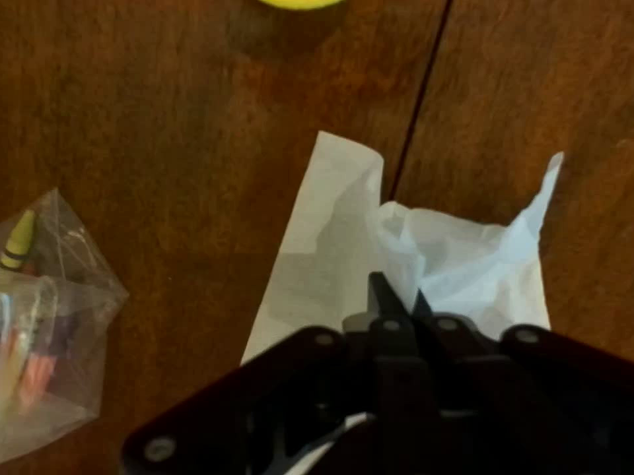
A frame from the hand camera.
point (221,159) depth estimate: 7.7 inches
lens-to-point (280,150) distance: 7.7 inches
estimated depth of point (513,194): 8.1 inches
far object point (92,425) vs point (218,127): point (92,425)
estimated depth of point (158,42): 7.1 inches
